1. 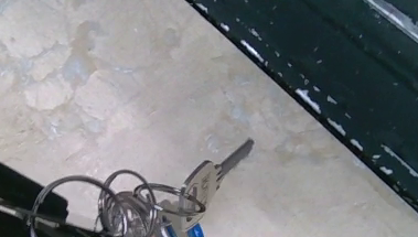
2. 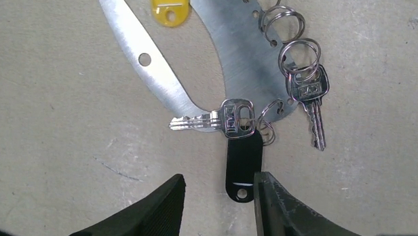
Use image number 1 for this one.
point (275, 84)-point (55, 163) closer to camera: Point (275, 84).
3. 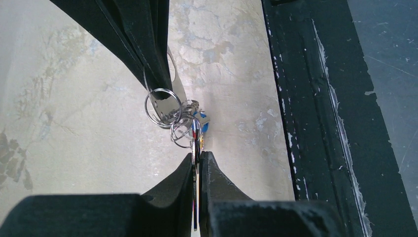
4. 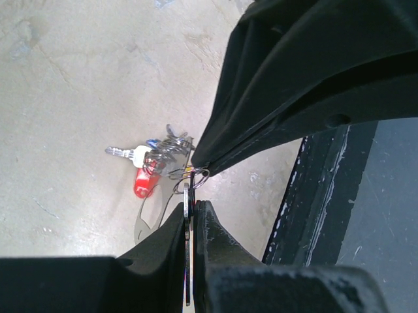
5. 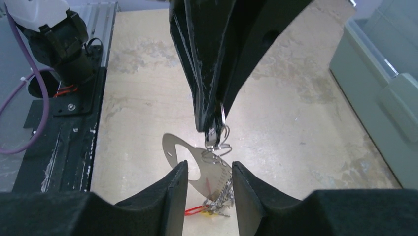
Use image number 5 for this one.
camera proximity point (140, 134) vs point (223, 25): Point (223, 25).
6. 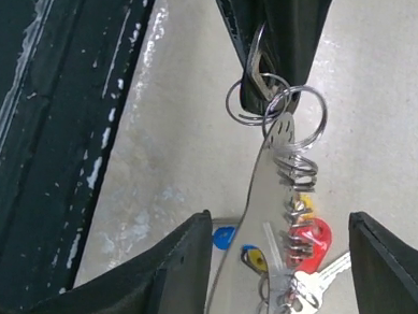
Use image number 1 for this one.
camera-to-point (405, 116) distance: 267 mm.
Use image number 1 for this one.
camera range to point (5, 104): 359 mm.
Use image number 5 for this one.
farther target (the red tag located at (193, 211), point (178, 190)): The red tag located at (193, 211).
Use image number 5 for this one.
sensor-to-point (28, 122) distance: 391 mm.
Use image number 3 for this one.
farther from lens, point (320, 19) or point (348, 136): Point (320, 19).
